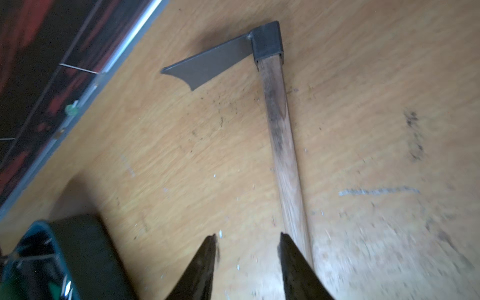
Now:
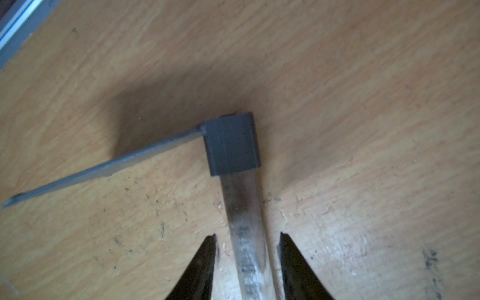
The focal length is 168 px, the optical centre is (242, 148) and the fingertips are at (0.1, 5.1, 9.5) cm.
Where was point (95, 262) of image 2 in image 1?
[179, 149]
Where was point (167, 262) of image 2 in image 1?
[223, 143]
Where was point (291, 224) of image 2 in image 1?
[305, 106]
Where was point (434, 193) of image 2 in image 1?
[411, 68]
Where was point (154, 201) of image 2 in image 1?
[217, 103]
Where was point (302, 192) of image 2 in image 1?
[313, 82]
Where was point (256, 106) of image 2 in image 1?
[282, 28]
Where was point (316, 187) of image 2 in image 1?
[322, 77]
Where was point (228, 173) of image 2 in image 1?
[264, 57]
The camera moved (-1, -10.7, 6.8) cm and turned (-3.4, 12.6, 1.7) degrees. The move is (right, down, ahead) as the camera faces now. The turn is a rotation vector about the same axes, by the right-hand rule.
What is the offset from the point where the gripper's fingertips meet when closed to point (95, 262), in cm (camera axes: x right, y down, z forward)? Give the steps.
Match in image 1: (179, 149)
Lens distortion: small
With the camera's turn undone = (179, 149) rotated by (3.4, -12.6, -1.7) degrees = (132, 141)
Shift in y = 141 - 262 = -121 px
Pixels from centre = 141 - 148 = -7 px
Depth = (focal length × move down - pixels from centre × move ahead) / shift = (168 × (-10.7) - (-7) × 6.8) / (-121) = (-1797.6 - (-47.6)) / (-121) = -1750 / (-121) = 14.5 cm
Right of the camera ≈ -12.8 cm
Down from the camera ≈ 9.2 cm
From the fingertips = (right, down, depth) - fingertips = (-12.8, 9.2, 14.5) - (0.1, 5.1, 9.5) = (-12.9, 4.1, 5.0) cm
Between the fingers? no
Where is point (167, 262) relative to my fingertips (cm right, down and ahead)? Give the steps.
Match in image 1: (223, 143)
Lens distortion: small
With the camera's turn undone = (223, 143) rotated by (3.4, -12.6, -1.7) degrees = (184, 134)
Shift in y = 134 - 262 = -128 px
Pixels from centre = 134 - 148 = -14 px
Depth = (focal length × move down - pixels from centre × move ahead) / shift = (168 × (-10.7) - (-14) × 6.8) / (-128) = (-1797.6 - (-95.2)) / (-128) = -1702.4 / (-128) = 13.3 cm
Right of the camera ≈ -6.0 cm
Down from the camera ≈ 8.4 cm
From the fingertips = (right, down, depth) - fingertips = (-6.0, 8.4, 13.3) - (0.1, 5.1, 9.5) = (-6.1, 3.3, 3.8) cm
Between the fingers? no
